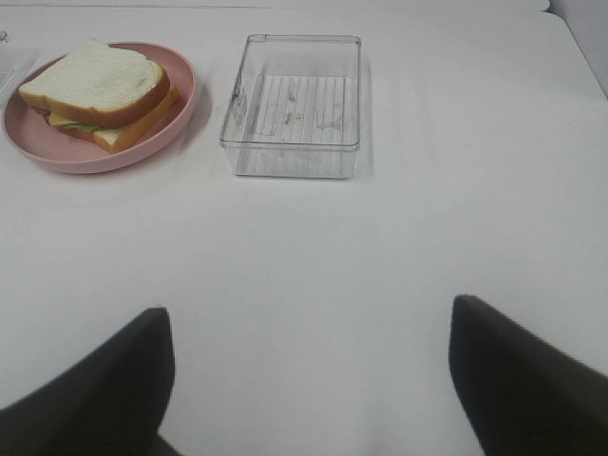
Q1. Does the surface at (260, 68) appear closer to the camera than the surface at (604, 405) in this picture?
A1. nope

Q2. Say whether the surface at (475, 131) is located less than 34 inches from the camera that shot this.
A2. yep

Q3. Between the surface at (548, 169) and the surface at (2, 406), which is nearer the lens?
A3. The nearer one is the surface at (2, 406).

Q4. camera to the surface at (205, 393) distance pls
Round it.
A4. Approximately 13 inches.

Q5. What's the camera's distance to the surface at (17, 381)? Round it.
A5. The surface at (17, 381) sits about 14 inches away.

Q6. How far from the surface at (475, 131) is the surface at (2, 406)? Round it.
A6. 19 inches

